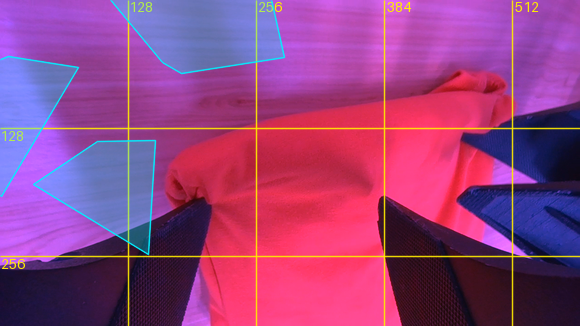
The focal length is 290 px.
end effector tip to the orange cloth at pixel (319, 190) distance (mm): 15
